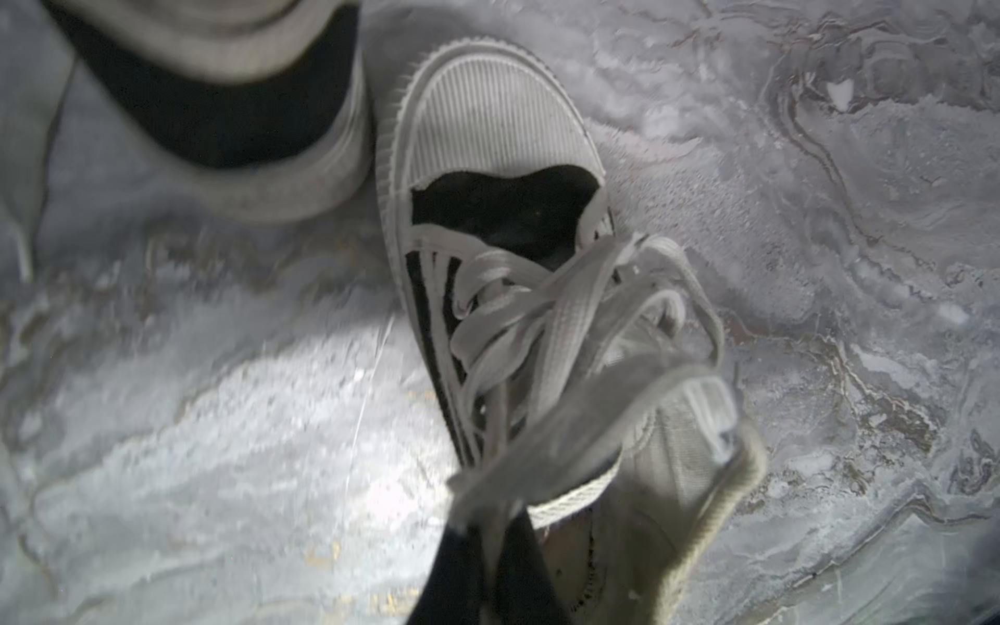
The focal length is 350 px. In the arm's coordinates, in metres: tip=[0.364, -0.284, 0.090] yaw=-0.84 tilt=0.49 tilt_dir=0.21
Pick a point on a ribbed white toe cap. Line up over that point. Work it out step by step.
Ribbed white toe cap: pixel (487, 119)
Going straight down, the gripper lands at: (451, 401)
Offset right in the picture ≈ 0.013 m
Offset up in the picture ≈ 0.116 m
Picture right, in the arm's axes = (cos(yaw), sin(yaw)) = (cos(-0.84), sin(-0.84)) = (0.667, -0.745)
Picture up, in the arm's axes = (-sin(yaw), cos(yaw)) = (0.745, 0.667)
Move = offset right · picture right + offset up · picture up = 0.013 · (0.667, -0.745) + 0.116 · (0.745, 0.667) = (0.095, 0.068) m
New position = tip + move = (0.364, -0.284) + (0.095, 0.068) = (0.459, -0.216) m
Length of the move = √(0.095² + 0.068²) = 0.117 m
Lined up already (within 0.02 m)? 0.117 ≥ 0.02, so no
